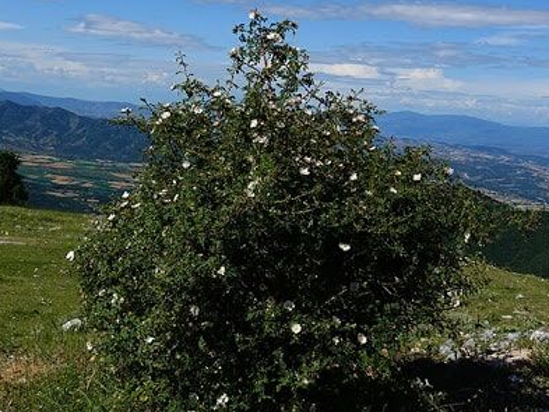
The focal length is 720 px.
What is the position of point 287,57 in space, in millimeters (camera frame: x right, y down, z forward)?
(192, -2236, 10940)

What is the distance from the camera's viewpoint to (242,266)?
9.94m

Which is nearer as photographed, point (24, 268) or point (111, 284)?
point (111, 284)

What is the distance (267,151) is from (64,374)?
6.04 meters

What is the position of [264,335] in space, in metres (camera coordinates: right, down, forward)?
(-0.13, 1.74, 9.68)

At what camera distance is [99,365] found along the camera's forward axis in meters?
12.8

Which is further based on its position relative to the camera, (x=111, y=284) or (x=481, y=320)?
(x=481, y=320)

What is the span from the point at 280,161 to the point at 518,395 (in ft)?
21.0

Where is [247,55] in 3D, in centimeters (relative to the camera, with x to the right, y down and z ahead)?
(-40, -227, 1091)

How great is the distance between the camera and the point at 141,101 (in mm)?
11507

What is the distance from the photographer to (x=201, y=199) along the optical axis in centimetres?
1003

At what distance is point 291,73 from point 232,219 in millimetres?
2667

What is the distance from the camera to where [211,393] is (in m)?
10.2

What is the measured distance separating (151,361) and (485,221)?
5299mm

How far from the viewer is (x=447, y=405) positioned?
37.4 feet

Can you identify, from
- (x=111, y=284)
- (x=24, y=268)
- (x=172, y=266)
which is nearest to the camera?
(x=172, y=266)

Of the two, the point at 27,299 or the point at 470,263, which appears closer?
the point at 470,263

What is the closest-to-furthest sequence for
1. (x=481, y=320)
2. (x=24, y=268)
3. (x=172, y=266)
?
1. (x=172, y=266)
2. (x=481, y=320)
3. (x=24, y=268)

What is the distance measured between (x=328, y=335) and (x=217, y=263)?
73.5 inches

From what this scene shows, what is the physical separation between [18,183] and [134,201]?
230 feet

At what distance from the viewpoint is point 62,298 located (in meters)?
27.0

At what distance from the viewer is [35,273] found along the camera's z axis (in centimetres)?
3239

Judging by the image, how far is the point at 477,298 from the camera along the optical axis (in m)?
28.8
